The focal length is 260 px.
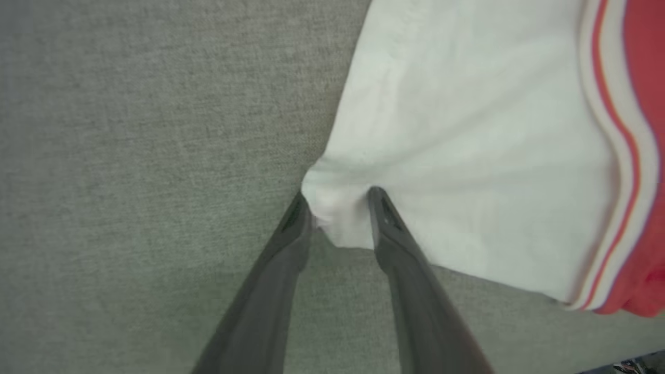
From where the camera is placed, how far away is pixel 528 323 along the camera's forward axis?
0.360ft

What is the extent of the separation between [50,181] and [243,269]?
0.261 feet

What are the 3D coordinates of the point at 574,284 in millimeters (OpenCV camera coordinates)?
(109, 48, 108)

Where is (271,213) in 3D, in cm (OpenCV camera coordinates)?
(-2.2, 1.3, 9.5)

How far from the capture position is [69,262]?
97 mm

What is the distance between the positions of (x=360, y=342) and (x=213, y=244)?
0.075m

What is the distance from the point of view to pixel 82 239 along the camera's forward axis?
9.5 centimetres

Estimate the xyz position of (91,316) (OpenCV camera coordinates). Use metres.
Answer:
(-0.102, 0.059, 0.102)

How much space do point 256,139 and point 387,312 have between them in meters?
0.088

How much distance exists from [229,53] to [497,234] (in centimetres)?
12.5

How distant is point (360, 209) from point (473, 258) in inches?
2.16

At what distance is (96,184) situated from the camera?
0.299 ft

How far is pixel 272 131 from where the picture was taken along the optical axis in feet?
0.292

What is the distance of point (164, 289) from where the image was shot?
0.327 feet

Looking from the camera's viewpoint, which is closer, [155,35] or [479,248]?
[155,35]

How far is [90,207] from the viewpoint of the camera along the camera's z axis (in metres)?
0.093

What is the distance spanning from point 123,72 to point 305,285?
4.02 inches

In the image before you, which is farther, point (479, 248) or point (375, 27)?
point (479, 248)

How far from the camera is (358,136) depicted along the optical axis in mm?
92

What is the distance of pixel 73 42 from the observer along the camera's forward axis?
0.273 ft
